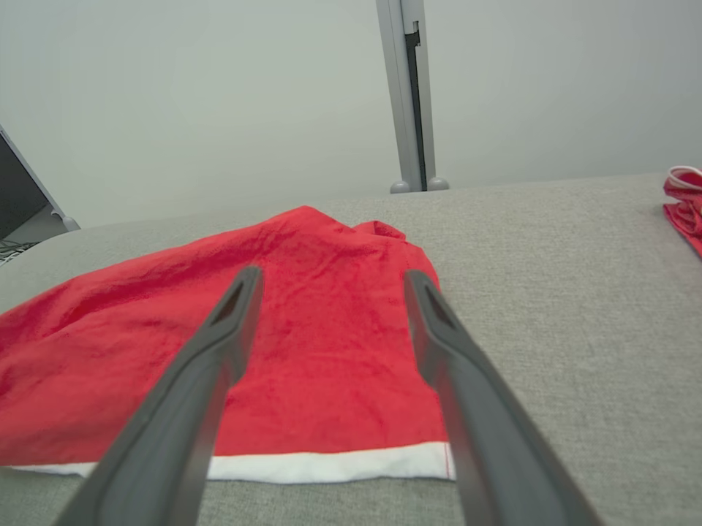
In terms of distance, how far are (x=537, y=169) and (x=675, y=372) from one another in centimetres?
53.1

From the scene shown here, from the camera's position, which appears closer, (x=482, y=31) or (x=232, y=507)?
(x=232, y=507)

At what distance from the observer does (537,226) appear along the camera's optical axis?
0.304m

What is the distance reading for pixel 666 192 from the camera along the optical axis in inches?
11.20

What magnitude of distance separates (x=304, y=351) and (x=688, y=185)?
0.986 feet

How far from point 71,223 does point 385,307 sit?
1117 millimetres

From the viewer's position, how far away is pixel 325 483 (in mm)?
171

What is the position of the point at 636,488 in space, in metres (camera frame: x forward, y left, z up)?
(0.146, -0.118, -0.093)

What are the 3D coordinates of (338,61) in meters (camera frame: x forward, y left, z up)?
(0.597, 0.020, 0.342)

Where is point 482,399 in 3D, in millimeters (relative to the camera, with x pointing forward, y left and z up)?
(69, -25, -26)

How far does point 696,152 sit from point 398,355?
66.7cm

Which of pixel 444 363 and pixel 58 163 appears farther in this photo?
pixel 58 163

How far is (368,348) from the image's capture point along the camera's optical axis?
0.704 feet

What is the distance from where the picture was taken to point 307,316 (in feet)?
0.755

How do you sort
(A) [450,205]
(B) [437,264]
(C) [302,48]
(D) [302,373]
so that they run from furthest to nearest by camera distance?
(C) [302,48], (A) [450,205], (B) [437,264], (D) [302,373]

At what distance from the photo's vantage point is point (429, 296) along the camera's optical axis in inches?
3.79

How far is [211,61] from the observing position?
0.638 meters

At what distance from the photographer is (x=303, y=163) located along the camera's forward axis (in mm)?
722

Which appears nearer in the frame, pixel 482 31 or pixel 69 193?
pixel 482 31

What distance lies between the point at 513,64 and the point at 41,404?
678 mm

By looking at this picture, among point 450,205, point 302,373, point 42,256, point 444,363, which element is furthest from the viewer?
point 42,256

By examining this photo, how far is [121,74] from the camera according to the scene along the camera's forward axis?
2.243 feet

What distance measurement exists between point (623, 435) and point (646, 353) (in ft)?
0.175
